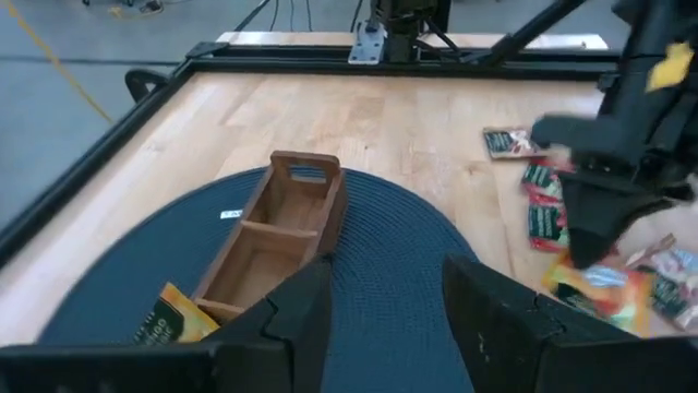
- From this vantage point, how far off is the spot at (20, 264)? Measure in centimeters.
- 35 centimetres.
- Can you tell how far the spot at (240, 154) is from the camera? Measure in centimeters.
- 45 centimetres.
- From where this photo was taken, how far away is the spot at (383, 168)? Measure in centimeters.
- 42 centimetres.
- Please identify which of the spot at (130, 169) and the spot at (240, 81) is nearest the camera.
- The spot at (130, 169).
